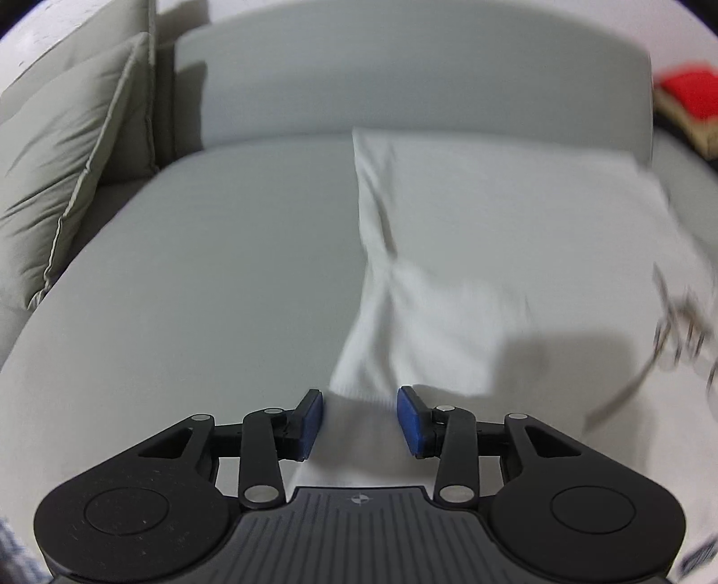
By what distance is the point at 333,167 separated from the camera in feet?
1.230

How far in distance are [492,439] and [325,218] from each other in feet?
0.837

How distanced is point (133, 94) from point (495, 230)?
1.980 feet

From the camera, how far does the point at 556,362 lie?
0.583 ft

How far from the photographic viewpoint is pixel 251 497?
59 millimetres

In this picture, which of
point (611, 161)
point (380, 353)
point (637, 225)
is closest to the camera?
point (380, 353)

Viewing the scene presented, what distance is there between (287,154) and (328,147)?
5.7 cm

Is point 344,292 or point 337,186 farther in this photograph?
point 337,186

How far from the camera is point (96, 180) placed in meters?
0.372

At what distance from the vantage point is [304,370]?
0.617 feet

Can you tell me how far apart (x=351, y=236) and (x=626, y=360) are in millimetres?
234

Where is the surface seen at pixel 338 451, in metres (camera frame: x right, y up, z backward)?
(-0.010, -0.063, -0.151)

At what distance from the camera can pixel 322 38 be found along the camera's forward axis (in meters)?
0.385

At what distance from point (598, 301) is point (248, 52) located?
2.004ft

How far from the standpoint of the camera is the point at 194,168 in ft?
1.477

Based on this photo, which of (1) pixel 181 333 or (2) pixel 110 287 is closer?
(1) pixel 181 333

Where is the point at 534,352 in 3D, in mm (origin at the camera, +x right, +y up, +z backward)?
(107, -20, -184)

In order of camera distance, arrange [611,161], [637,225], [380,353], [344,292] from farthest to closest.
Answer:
[611,161] > [637,225] > [344,292] > [380,353]

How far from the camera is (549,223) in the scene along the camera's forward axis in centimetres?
28.0

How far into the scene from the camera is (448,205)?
30.2 cm

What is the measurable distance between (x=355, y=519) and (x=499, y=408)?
13.1 centimetres

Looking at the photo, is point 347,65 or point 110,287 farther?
point 347,65

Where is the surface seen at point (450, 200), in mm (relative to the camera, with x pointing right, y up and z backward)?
(90, 117, -308)
